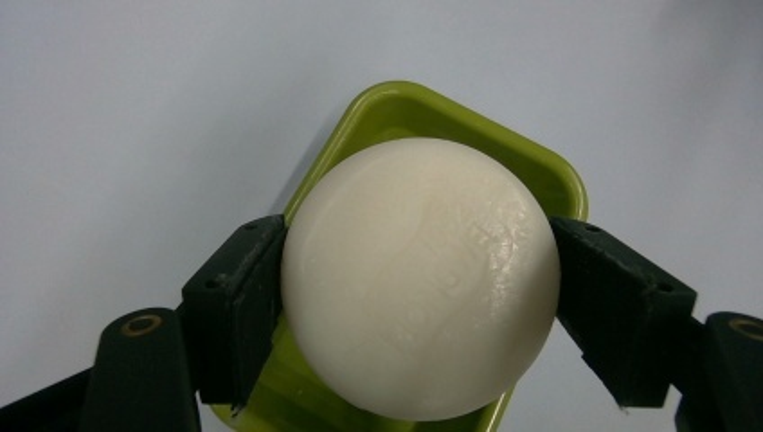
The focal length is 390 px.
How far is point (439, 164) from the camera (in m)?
0.084
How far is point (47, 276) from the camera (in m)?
0.158
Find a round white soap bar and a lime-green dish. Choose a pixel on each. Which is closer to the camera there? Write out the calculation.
Round white soap bar: pixel (420, 267), depth ≈ 7.9 cm
Lime-green dish: pixel (398, 110), depth ≈ 15.3 cm
Depths: 7.9 < 15.3
Closer to the camera: round white soap bar
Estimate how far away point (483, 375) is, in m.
0.079
